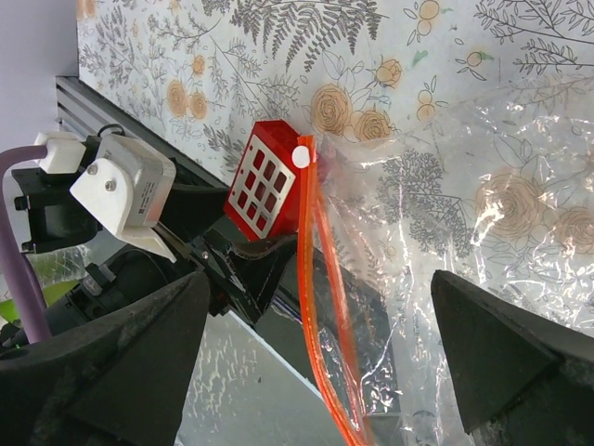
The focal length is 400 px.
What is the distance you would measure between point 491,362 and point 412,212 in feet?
0.62

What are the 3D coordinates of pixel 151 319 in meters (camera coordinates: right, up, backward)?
(-0.036, -0.024, -0.103)

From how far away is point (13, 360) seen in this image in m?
0.07

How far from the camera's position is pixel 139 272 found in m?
0.27

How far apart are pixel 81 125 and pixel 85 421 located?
671mm

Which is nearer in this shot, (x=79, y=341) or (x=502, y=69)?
(x=79, y=341)

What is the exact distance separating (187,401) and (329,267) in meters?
0.43

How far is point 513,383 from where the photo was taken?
0.08 meters

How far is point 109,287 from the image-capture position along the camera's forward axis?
270 mm

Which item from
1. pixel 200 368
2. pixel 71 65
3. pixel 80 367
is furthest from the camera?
pixel 71 65

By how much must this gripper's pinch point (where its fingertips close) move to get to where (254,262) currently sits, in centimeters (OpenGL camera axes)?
(-3.9, -0.8, -14.3)

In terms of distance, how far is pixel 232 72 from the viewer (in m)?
0.38

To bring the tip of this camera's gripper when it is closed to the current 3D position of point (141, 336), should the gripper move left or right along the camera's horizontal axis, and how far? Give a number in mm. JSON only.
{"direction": "left", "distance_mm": 46}

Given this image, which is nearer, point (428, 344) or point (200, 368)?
point (428, 344)

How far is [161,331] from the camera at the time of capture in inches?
4.26

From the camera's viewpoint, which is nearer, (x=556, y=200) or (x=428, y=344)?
(x=556, y=200)

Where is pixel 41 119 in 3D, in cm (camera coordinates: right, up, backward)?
(-42.6, 17.3, -69.5)

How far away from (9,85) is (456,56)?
68.3 centimetres

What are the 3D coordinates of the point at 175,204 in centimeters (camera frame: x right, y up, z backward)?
(-10.0, 1.5, -34.0)

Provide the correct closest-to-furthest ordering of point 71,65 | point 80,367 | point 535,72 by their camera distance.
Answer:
point 80,367 → point 535,72 → point 71,65

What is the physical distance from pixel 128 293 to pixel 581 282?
27.7 cm

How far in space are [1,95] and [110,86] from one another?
0.23 metres

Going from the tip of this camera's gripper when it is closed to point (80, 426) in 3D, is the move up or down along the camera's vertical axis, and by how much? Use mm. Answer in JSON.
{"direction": "down", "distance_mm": 17}

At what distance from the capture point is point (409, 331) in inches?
11.86

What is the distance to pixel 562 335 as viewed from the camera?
8.0cm

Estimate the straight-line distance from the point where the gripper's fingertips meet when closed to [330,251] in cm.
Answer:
15.4

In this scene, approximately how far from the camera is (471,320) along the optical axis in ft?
0.35
